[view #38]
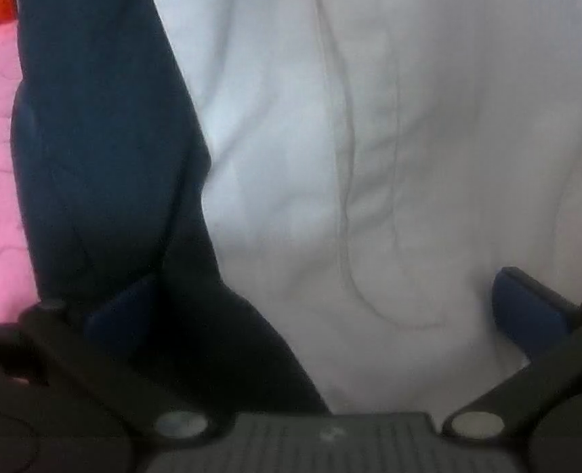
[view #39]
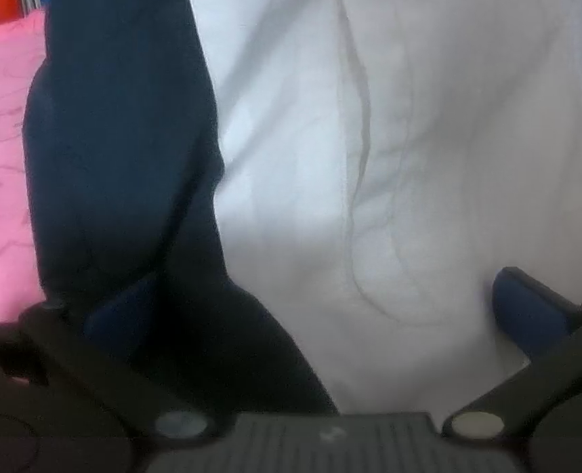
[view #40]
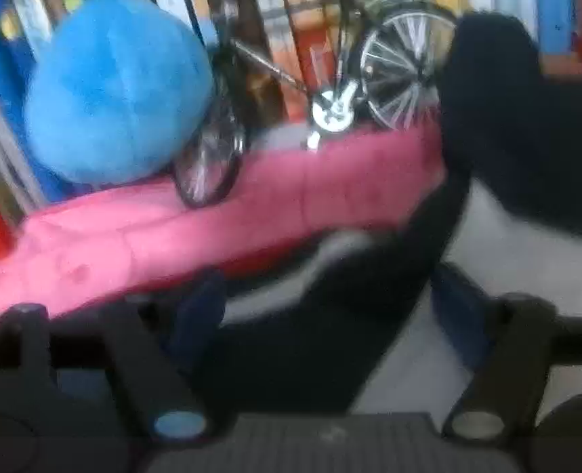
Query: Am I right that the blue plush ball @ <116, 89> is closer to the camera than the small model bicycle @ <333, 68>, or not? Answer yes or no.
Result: yes
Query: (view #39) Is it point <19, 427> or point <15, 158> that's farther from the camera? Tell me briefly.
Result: From the camera's viewpoint, the farther of point <19, 427> and point <15, 158> is point <15, 158>.
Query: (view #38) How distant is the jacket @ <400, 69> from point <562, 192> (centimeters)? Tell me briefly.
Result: Straight-line distance, point <562, 192> to the jacket @ <400, 69>: 6.1 cm.
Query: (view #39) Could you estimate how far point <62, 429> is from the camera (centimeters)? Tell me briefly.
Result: Point <62, 429> lies at roughly 6.1 cm from the camera.
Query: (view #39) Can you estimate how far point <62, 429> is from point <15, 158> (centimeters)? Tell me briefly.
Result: In the real scene, point <15, 158> and point <62, 429> are separated by 20.5 cm, point to point.
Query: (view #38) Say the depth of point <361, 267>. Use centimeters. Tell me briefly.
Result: Point <361, 267> lies at roughly 13.5 cm from the camera.
